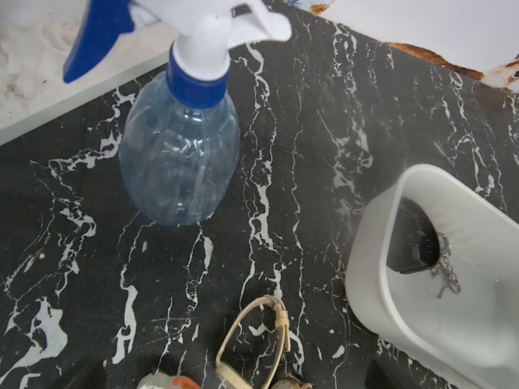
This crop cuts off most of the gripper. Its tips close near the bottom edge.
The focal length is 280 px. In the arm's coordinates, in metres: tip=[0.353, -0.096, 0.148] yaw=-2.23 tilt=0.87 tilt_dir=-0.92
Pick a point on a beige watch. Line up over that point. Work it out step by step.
Beige watch: pixel (230, 377)
Where the gripper would land: (185, 345)
Gap right in the image ≈ 0.028 m
Gap up in the image ≈ -0.017 m
Image right, in the arm's axes = (cos(yaw), sin(yaw)) = (cos(-2.23), sin(-2.23)) = (-0.612, -0.790)
Image up, in the arm's axes = (-sin(yaw), cos(yaw)) = (0.790, -0.612)
Move = gap right × image right + gap up × image up = 0.028 × (-0.612, -0.790) + (-0.017) × (0.790, -0.612) = (-0.031, -0.012) m
Target = tip + move = (0.353, -0.096) + (-0.031, -0.012) = (0.322, -0.108) m
Distance to move = √((-0.031)² + (-0.012)²) = 0.033 m
Lined up before moving (within 0.02 m)? 0.033 ≥ 0.02, so no
